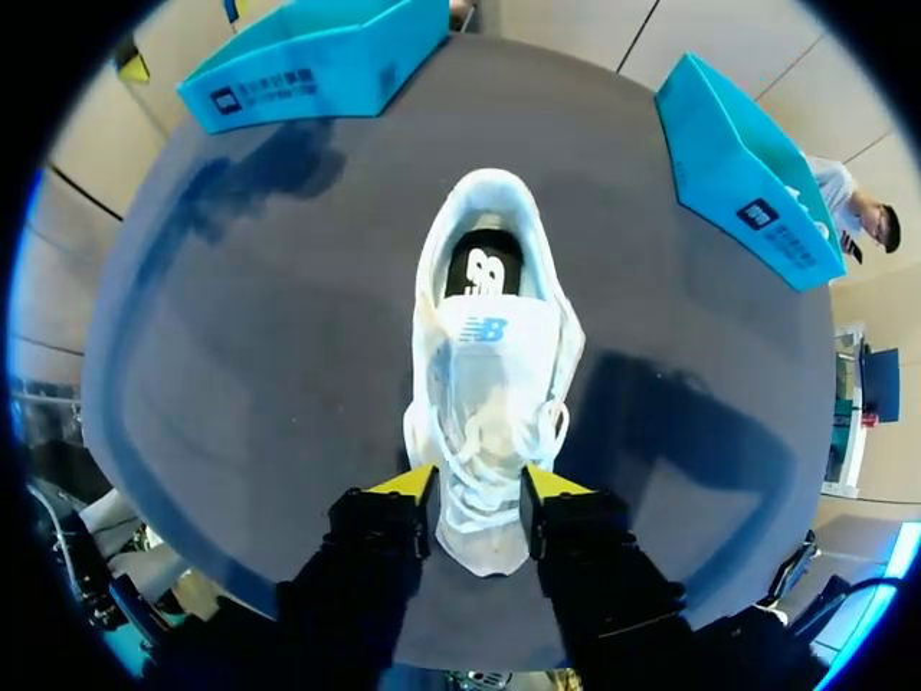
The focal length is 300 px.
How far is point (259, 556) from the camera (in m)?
0.206
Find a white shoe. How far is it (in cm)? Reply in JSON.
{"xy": [497, 331], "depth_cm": 14.6}
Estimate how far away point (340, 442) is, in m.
0.235
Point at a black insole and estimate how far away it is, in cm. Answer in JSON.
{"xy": [487, 259], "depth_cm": 18.6}
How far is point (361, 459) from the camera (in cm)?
23.6
